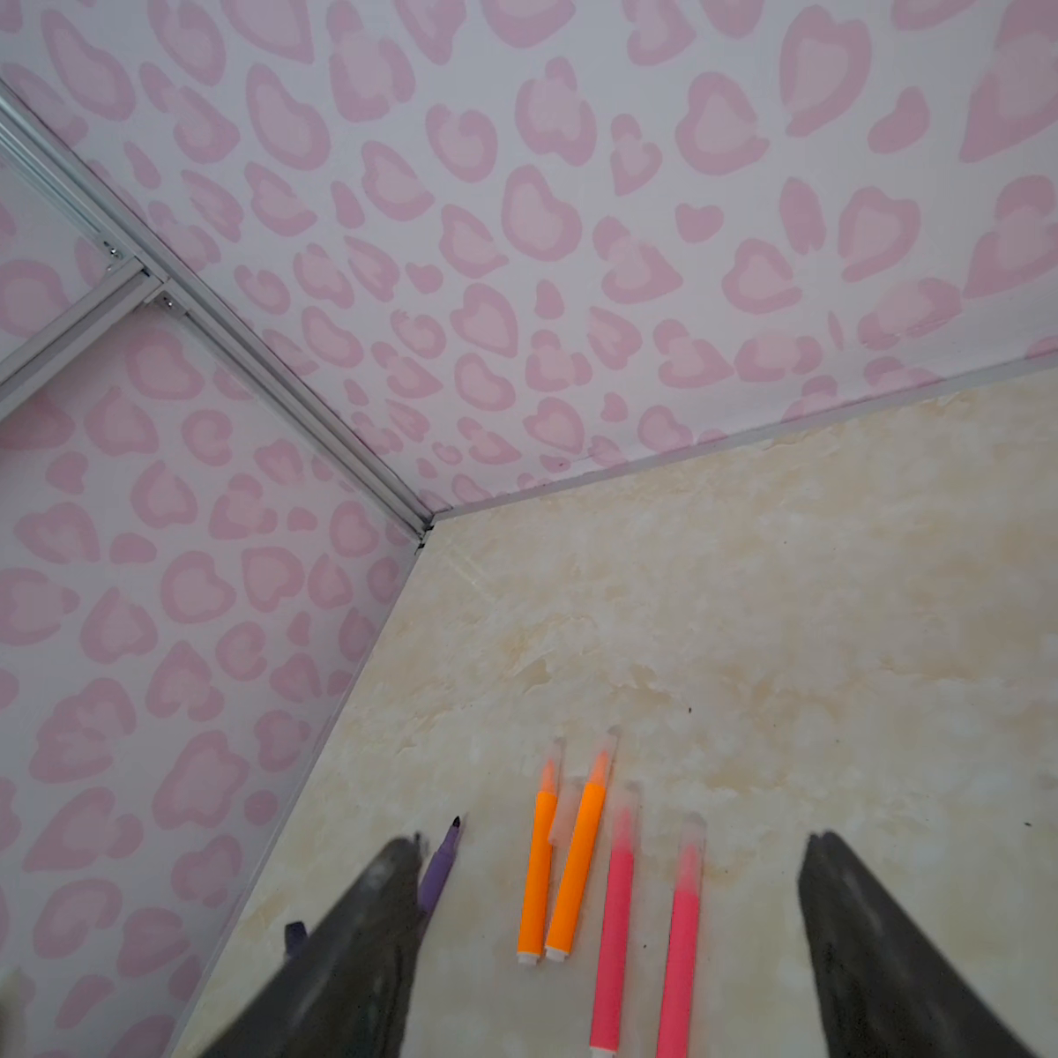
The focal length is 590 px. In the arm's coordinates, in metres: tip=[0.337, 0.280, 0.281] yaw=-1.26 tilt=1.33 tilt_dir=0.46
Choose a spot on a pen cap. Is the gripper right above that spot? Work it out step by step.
Pen cap: at (691, 850)
Where the gripper would land: below the picture
Gap right in the picture: about -0.100 m
Gap up in the picture: about 0.105 m
Picture right, in the arm's axes = (cos(yaw), sin(yaw)) = (cos(-1.26), sin(-1.26)) = (0.306, -0.952)
Picture up, in the arm's axes = (-sin(yaw), cos(yaw)) = (0.952, 0.306)
Move = gap right * picture right + gap up * picture up = -0.100 * (0.306, -0.952) + 0.105 * (0.952, 0.306) = (0.069, 0.127) m
Target = tip + move = (0.337, 0.280) + (0.069, 0.127) = (0.406, 0.407) m
Length of the move = sqrt(0.069^2 + 0.127^2) = 0.145 m
Lined up (within 0.02 m)? 0.145 >= 0.02, so no
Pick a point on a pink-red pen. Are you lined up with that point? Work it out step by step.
Pink-red pen: at (626, 799)
Where the gripper would land: below the picture
Gap right in the picture: about -0.143 m
Gap up in the picture: about 0.145 m
Picture right, in the arm's axes = (cos(yaw), sin(yaw)) = (cos(-1.26), sin(-1.26)) = (0.306, -0.952)
Picture up, in the arm's axes = (-sin(yaw), cos(yaw)) = (0.952, 0.306)
Move = gap right * picture right + gap up * picture up = -0.143 * (0.306, -0.952) + 0.145 * (0.952, 0.306) = (0.094, 0.181) m
Target = tip + move = (0.337, 0.280) + (0.094, 0.181) = (0.431, 0.461) m
Length of the move = sqrt(0.094^2 + 0.181^2) = 0.204 m
Lined up (within 0.02 m)? 0.204 >= 0.02, so no
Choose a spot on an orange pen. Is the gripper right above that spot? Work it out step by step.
Orange pen: at (562, 931)
Where the gripper would land: below the picture
Gap right in the picture: about -0.188 m
Gap up in the picture: about 0.076 m
Picture right, in the arm's axes = (cos(yaw), sin(yaw)) = (cos(-1.26), sin(-1.26)) = (0.306, -0.952)
Picture up, in the arm's axes = (-sin(yaw), cos(yaw)) = (0.952, 0.306)
Move = gap right * picture right + gap up * picture up = -0.188 * (0.306, -0.952) + 0.076 * (0.952, 0.306) = (0.015, 0.202) m
Target = tip + move = (0.337, 0.280) + (0.015, 0.202) = (0.352, 0.482) m
Length of the move = sqrt(0.015^2 + 0.202^2) = 0.203 m
Lined up (within 0.02 m)? 0.203 >= 0.02, so no
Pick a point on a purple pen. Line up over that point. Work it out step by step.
Purple pen: at (438, 868)
Where the gripper would land: below the picture
Gap right in the picture: about -0.302 m
Gap up in the picture: about 0.130 m
Picture right, in the arm's axes = (cos(yaw), sin(yaw)) = (cos(-1.26), sin(-1.26)) = (0.306, -0.952)
Picture up, in the arm's axes = (-sin(yaw), cos(yaw)) = (0.952, 0.306)
Move = gap right * picture right + gap up * picture up = -0.302 * (0.306, -0.952) + 0.130 * (0.952, 0.306) = (0.031, 0.327) m
Target = tip + move = (0.337, 0.280) + (0.031, 0.327) = (0.368, 0.607) m
Length of the move = sqrt(0.031^2 + 0.327^2) = 0.328 m
Lined up before moving (within 0.02 m)? 0.328 >= 0.02, so no
